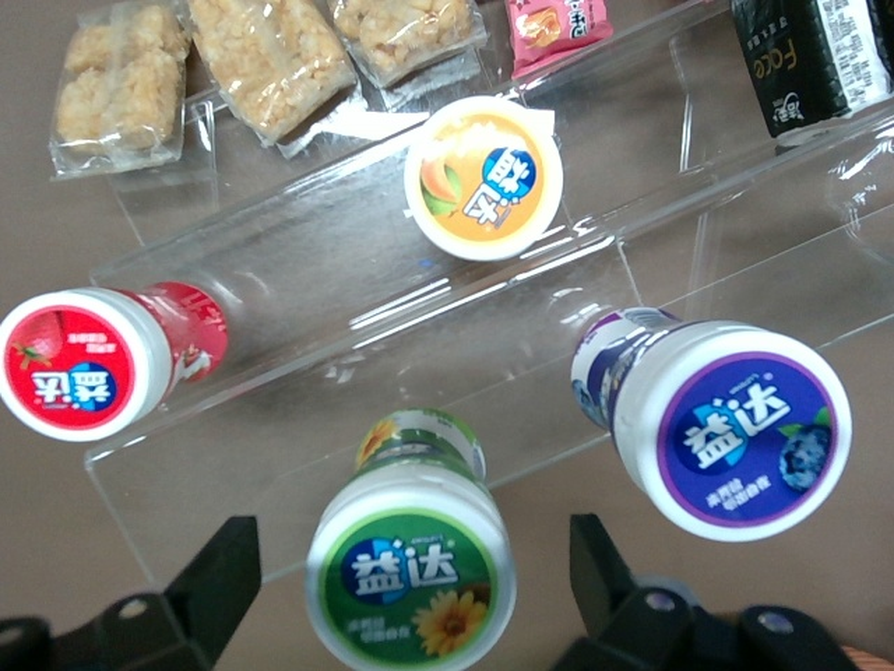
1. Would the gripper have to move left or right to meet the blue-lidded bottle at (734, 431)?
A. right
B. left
A
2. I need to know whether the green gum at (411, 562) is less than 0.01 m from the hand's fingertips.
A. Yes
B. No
B
